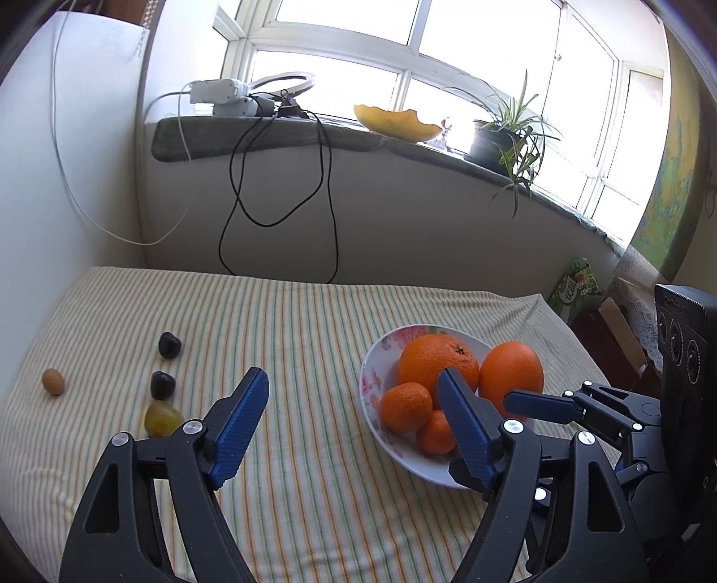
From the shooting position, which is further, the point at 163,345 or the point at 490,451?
the point at 163,345

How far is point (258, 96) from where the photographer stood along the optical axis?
1.312 feet

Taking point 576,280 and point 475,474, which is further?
point 576,280

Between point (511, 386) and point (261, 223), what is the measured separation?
464 mm

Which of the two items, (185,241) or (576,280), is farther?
(576,280)

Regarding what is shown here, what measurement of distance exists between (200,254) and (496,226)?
0.653m

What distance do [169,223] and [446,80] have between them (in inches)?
49.78

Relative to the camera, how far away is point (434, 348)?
0.216 m

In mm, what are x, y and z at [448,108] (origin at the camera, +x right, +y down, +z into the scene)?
(454, -903, 1027)

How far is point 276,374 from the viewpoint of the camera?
0.237 m

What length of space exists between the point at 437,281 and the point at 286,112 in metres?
0.509

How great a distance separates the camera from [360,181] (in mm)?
469

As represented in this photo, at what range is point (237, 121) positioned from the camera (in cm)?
36.4

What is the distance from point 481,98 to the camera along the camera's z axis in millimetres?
990

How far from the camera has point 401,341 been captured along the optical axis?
26.8 cm

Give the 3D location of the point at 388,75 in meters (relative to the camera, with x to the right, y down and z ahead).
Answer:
(0.157, -0.992, 0.923)

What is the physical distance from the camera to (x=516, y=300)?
0.437 m
